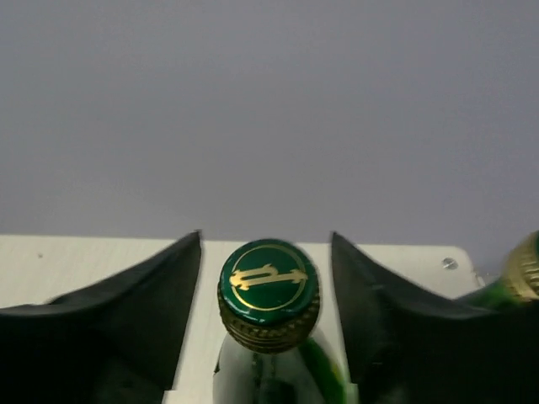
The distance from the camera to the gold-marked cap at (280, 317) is 3 inches.
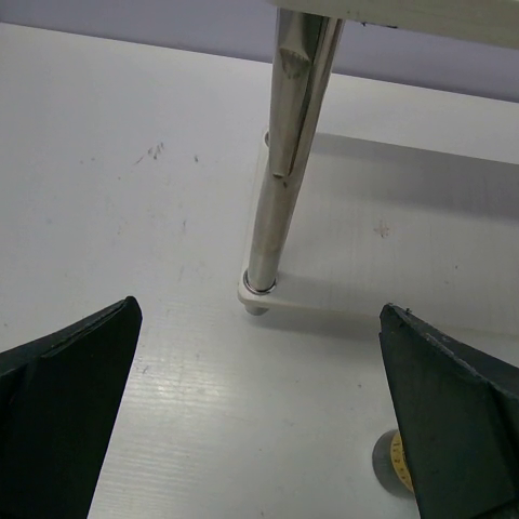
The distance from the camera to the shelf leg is 6 inches.
